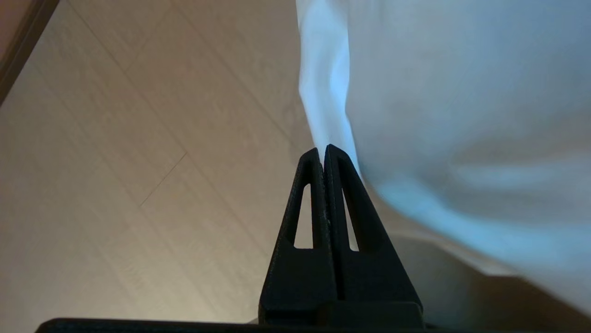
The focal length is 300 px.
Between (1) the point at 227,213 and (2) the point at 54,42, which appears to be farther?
(2) the point at 54,42

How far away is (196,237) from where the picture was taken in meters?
0.757

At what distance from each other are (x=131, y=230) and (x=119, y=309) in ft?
0.905

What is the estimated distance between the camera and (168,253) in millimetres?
801

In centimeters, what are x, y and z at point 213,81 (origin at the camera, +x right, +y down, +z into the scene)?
(-18.9, -20.0, 68.5)

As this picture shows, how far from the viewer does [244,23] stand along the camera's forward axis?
2.084 ft

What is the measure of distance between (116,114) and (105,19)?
0.814 ft

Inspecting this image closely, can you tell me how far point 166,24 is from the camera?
2.353ft

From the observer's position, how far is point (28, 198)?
1.039 metres

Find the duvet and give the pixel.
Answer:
(322, 92)

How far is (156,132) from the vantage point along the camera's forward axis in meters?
0.769

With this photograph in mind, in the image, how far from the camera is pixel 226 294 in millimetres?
738

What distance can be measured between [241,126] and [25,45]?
80.0 cm

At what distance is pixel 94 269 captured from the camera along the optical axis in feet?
3.076

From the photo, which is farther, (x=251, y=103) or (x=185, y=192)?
(x=185, y=192)

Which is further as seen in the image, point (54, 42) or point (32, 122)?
point (32, 122)

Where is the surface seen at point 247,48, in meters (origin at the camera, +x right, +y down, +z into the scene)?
(-0.103, -0.256, 0.640)

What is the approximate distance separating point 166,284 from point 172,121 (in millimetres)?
438
